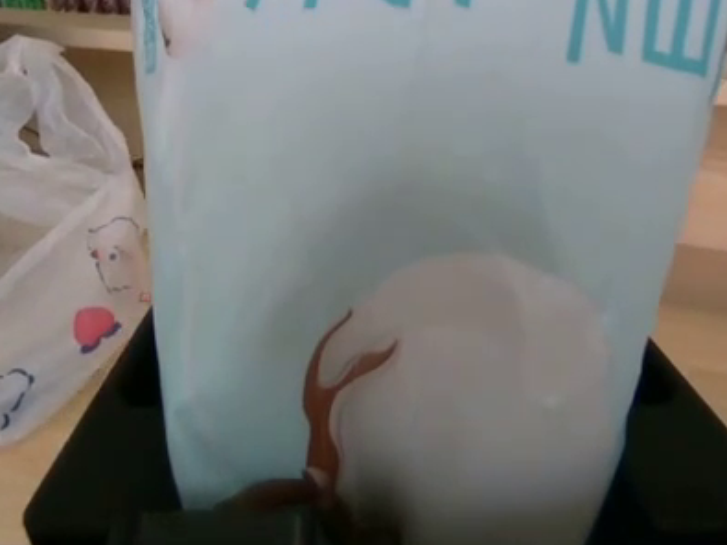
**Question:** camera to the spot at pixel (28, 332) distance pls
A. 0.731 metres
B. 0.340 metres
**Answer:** B

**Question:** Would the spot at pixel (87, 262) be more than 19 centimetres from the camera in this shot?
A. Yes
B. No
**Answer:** A

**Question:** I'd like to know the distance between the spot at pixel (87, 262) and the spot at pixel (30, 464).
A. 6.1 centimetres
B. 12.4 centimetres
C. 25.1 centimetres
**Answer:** B

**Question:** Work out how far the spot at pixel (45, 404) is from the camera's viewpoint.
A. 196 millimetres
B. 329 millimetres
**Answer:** B

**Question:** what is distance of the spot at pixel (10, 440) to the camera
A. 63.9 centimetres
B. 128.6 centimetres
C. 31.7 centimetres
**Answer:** C

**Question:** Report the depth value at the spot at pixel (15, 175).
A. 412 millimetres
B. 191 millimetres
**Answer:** A

